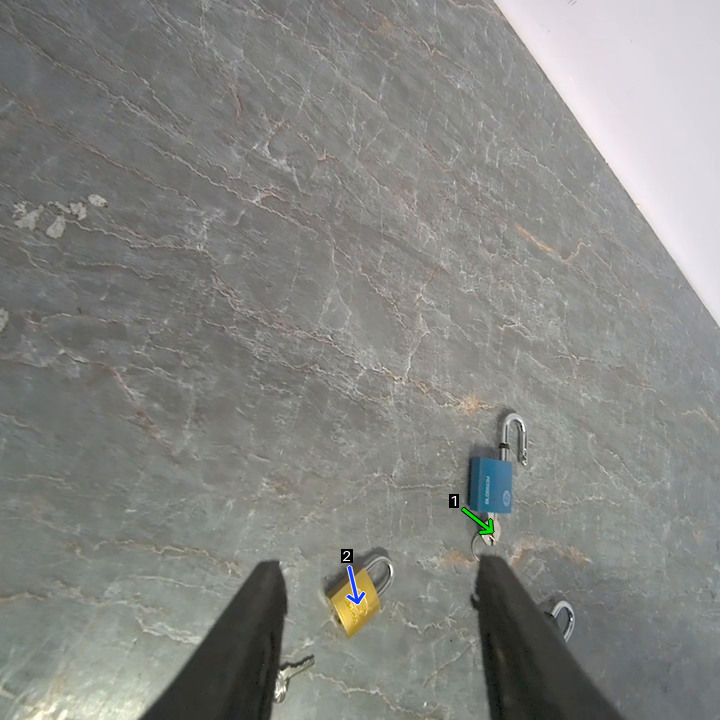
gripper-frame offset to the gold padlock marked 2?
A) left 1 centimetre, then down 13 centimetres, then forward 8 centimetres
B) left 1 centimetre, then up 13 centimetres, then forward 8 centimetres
A)
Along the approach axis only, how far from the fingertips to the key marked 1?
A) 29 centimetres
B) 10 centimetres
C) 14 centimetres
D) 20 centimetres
C)
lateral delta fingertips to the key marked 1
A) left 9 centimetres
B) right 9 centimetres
B)
